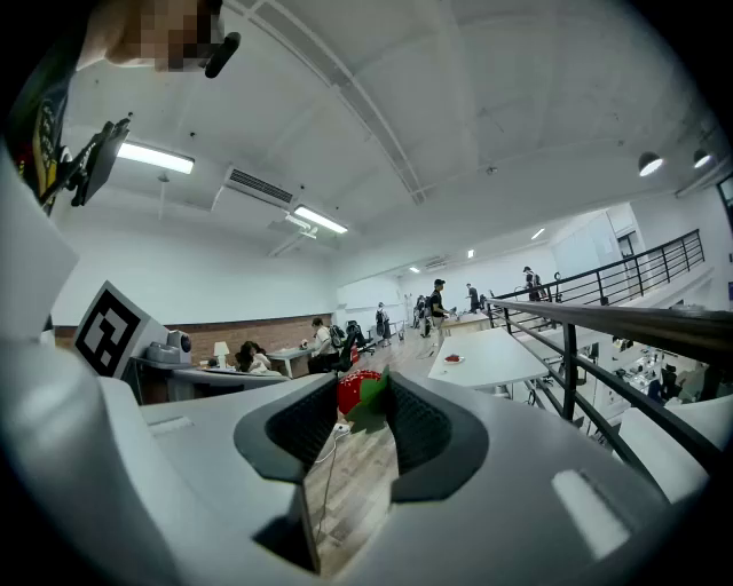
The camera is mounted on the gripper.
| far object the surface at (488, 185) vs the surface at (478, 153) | the surface at (488, 185) |
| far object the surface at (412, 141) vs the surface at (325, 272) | the surface at (325, 272) |
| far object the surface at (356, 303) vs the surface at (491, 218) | the surface at (356, 303) |
